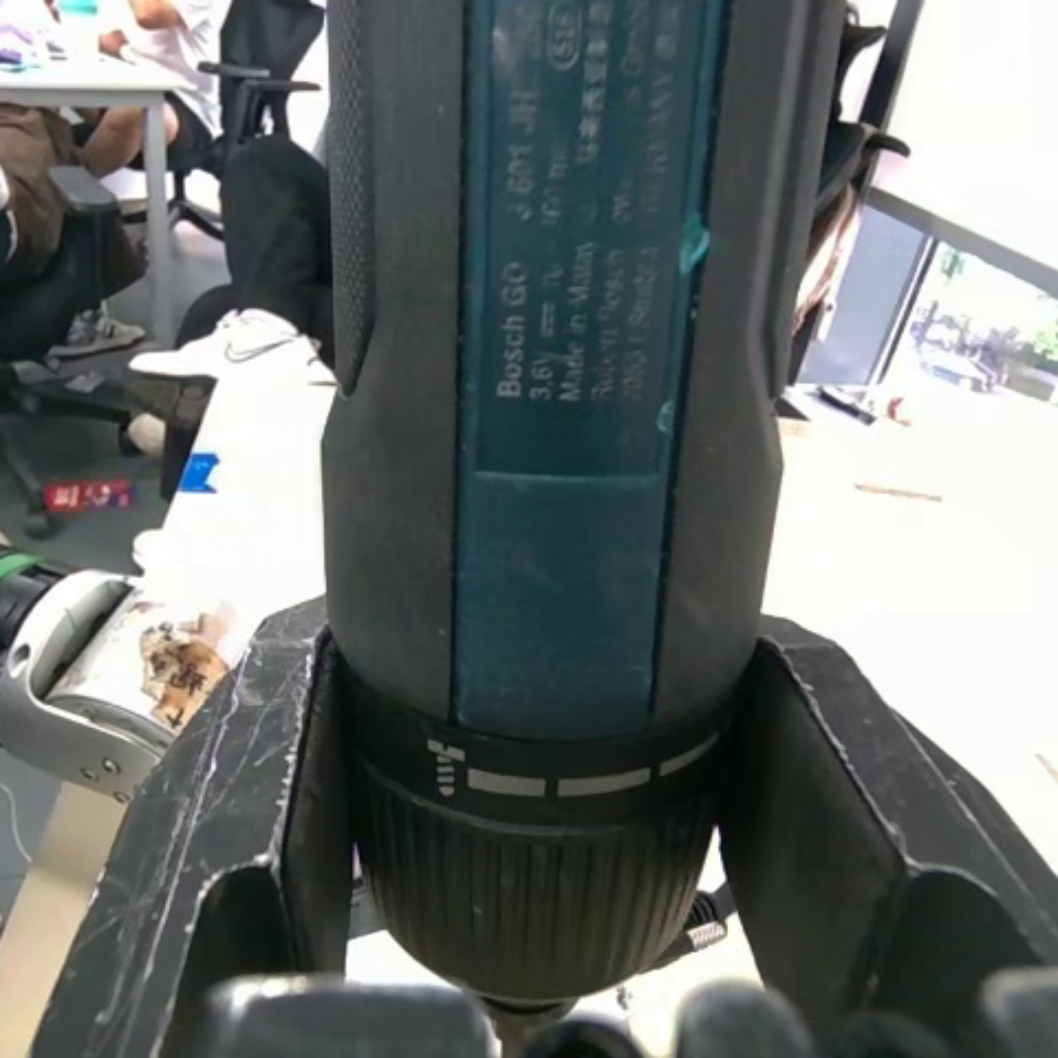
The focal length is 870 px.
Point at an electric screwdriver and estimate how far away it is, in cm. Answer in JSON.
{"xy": [549, 441], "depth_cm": 5.9}
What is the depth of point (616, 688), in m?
0.06
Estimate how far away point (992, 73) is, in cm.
103.8
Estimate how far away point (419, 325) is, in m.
0.06
